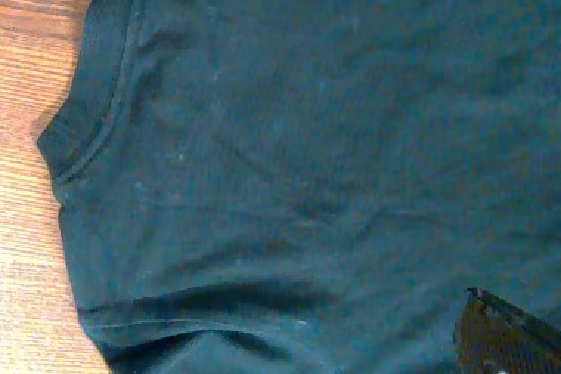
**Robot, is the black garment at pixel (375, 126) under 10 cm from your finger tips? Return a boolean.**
False

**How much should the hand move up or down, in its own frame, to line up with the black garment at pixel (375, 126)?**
Down 2.1 cm

